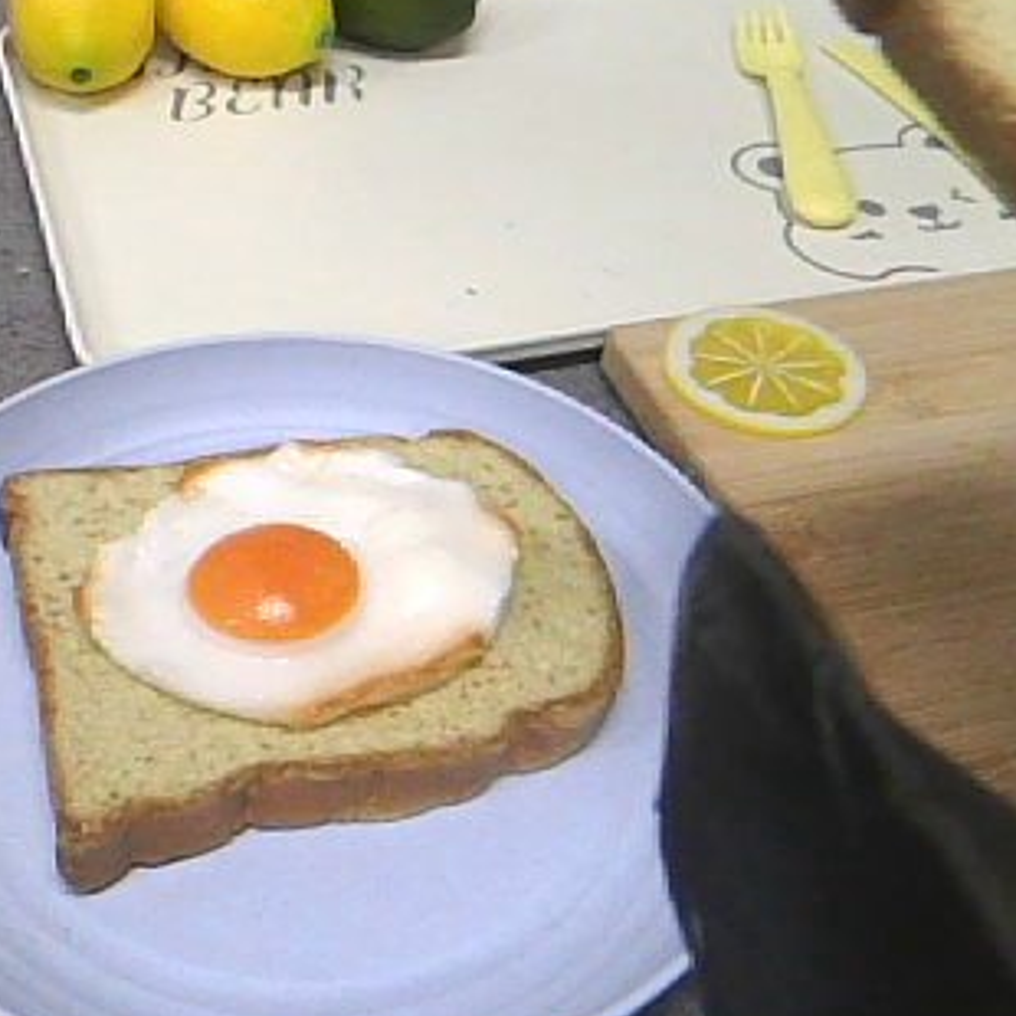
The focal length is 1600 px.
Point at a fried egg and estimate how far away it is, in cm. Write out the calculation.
Pixel: (306, 585)
Edges: (98, 635), (514, 530)
Size in pixels = √((514 - 98)² + (635 - 530)²) = 429 px
Actual size ≈ 10.3 cm
Distance from the camera = focal length · actual size / size in pixels = 1600 · 10.3 / 429 = 38.4 cm
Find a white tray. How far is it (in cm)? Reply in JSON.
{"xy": [519, 191], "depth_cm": 57.7}
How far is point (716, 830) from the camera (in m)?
0.10
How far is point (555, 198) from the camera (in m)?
0.57
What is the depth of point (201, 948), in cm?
33.3
